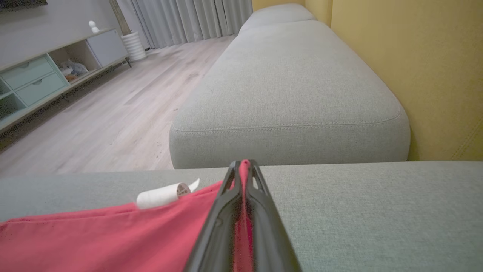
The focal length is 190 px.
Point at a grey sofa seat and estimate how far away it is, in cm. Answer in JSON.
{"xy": [291, 104], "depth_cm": 40.5}
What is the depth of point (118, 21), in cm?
255.5
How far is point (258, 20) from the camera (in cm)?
147.5
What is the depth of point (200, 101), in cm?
49.3
